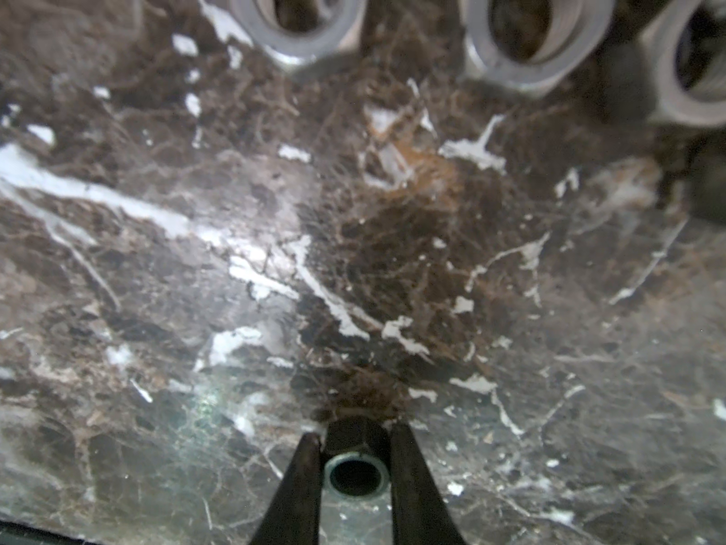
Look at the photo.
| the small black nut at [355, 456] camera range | 88 mm |
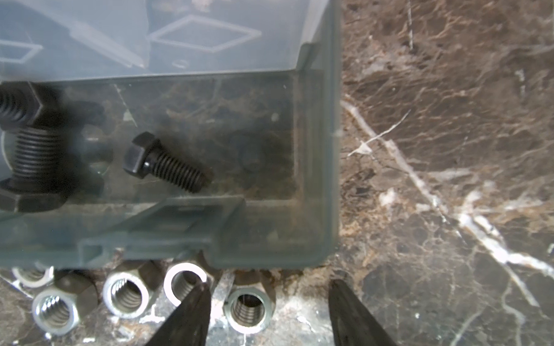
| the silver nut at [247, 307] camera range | 111 mm |
